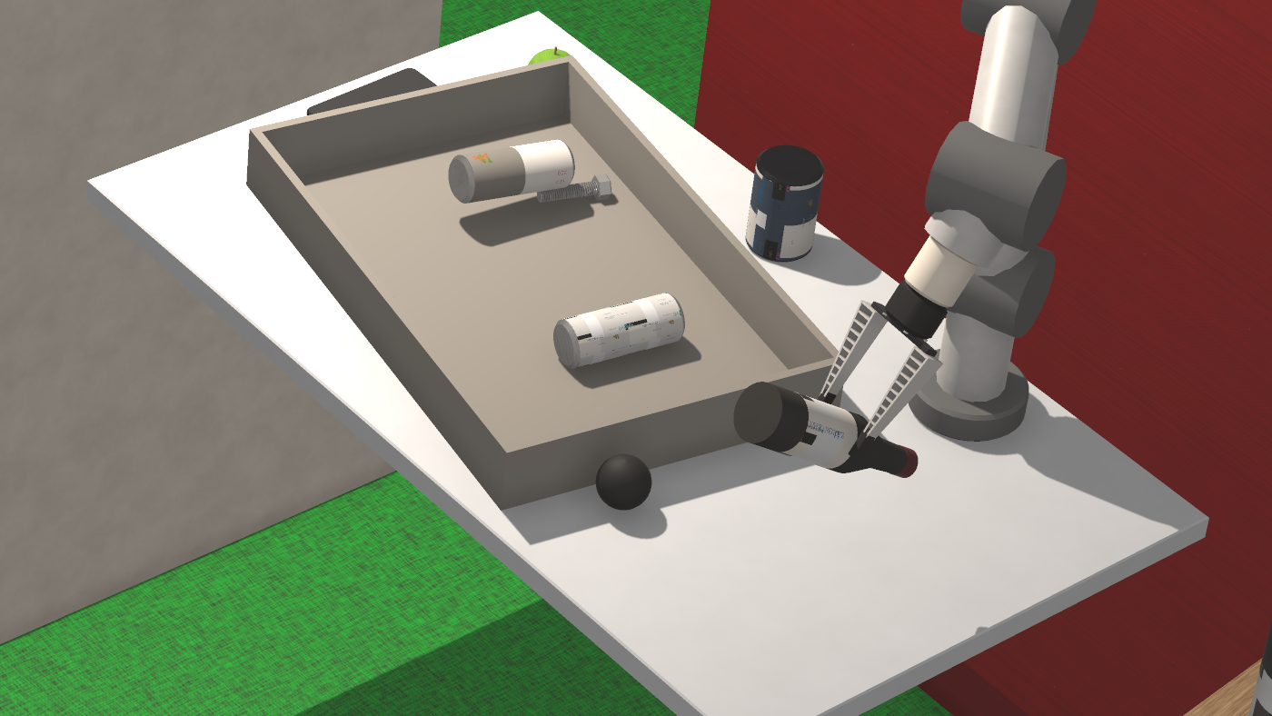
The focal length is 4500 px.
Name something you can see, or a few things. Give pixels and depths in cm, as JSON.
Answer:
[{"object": "can", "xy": [619, 330], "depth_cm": 470.3}, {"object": "bolt", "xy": [580, 190], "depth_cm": 494.4}]

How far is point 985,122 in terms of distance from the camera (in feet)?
14.080

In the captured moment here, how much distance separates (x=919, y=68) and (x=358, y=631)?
1034mm

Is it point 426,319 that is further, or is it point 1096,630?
point 1096,630

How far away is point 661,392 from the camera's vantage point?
15.421 ft

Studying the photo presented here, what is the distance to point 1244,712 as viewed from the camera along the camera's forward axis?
4.442 meters

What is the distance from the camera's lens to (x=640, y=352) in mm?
4751

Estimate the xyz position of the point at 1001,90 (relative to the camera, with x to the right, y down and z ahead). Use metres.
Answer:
(0.350, -0.256, 4.304)

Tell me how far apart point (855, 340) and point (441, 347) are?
0.549 m

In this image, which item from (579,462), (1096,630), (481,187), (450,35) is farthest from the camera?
(450,35)

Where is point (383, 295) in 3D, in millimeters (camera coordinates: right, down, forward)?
(-262, -65, 4665)

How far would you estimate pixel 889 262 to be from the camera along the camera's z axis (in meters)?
5.380

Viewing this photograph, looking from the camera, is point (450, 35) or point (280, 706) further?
point (450, 35)

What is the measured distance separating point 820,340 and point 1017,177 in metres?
0.494

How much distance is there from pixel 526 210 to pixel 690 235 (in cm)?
19.0

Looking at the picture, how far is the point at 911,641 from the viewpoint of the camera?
442.9 cm

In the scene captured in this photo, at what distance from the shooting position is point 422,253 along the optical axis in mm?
4851

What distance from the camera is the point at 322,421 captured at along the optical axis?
5.704 meters
